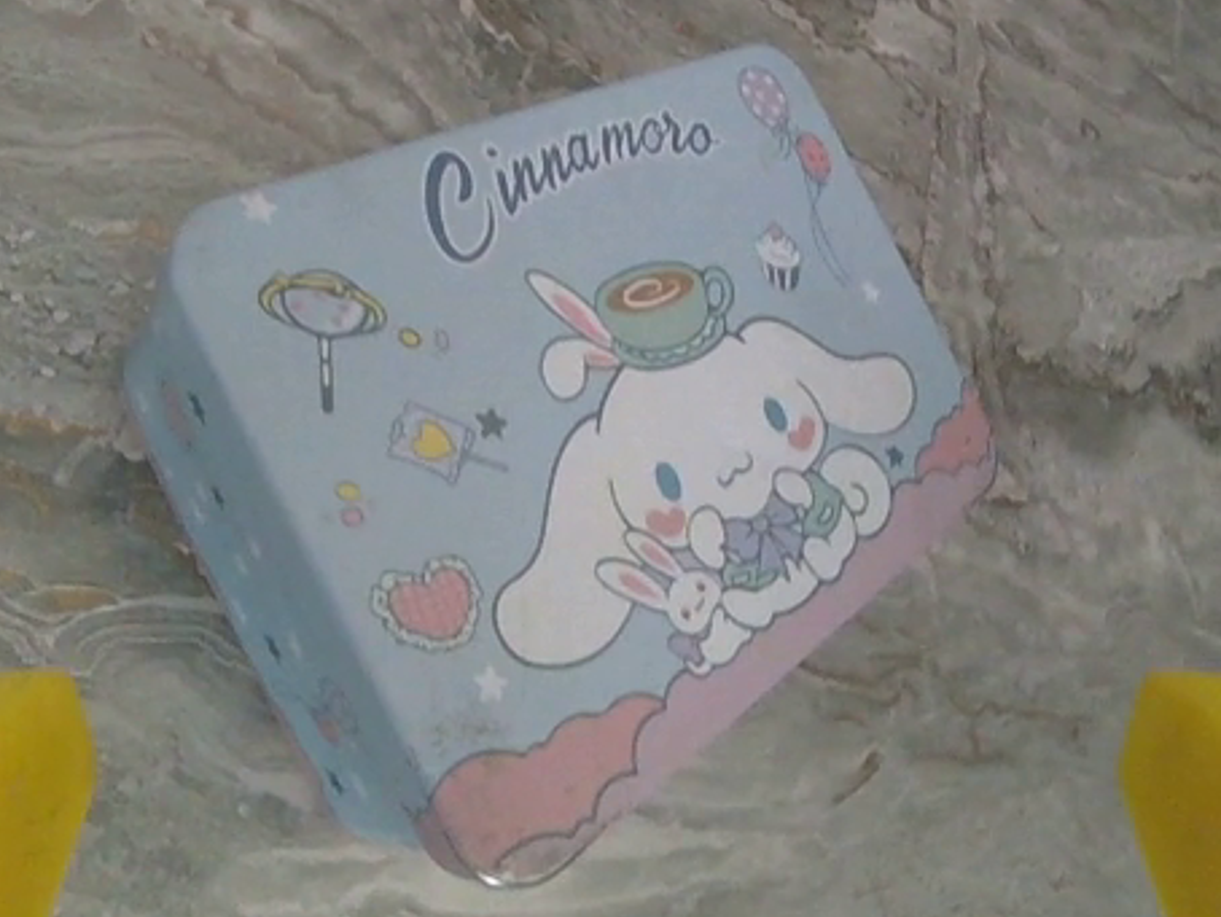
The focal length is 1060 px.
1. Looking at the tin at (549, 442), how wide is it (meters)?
0.128 metres
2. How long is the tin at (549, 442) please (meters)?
0.181 metres
